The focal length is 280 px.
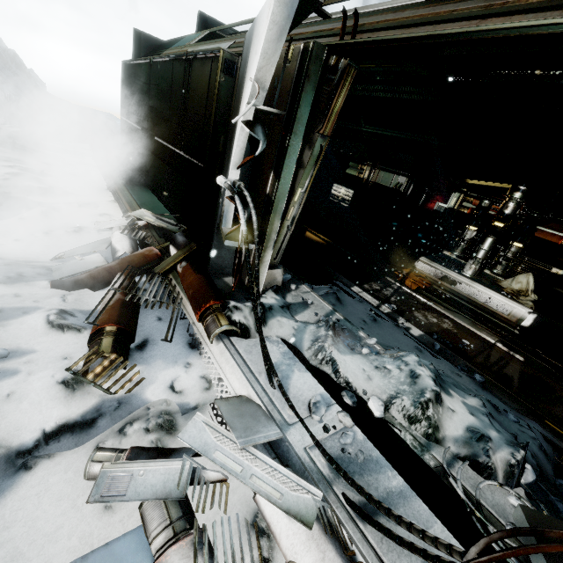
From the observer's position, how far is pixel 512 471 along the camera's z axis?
2172mm

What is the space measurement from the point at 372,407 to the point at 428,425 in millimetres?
473

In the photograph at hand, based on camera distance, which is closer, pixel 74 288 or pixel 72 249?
pixel 74 288

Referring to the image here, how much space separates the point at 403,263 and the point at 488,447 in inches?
265

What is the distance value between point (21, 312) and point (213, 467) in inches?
87.8

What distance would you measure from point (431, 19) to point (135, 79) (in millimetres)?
7735

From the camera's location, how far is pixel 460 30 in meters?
1.71

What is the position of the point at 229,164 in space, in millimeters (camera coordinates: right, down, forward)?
(-560, -1247, 3012)

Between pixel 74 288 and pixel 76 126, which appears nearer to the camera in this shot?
pixel 74 288

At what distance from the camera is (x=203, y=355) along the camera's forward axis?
278 cm

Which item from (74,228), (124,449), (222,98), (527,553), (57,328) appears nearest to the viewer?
(527,553)

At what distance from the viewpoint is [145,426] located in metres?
2.06

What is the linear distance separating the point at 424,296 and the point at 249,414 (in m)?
5.69

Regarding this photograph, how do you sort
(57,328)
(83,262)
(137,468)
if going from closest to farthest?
(137,468) < (57,328) < (83,262)

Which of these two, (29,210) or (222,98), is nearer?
(222,98)

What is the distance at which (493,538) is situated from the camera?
1.01 metres

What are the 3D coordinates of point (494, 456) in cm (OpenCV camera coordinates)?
(167, 138, 221)

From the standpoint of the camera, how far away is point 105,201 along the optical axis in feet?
19.5

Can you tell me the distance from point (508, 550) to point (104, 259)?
422 centimetres

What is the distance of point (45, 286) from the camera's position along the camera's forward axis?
3.04m

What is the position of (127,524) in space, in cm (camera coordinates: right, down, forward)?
(-91, 144, 167)

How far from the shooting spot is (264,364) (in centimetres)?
252

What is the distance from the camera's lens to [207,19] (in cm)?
899
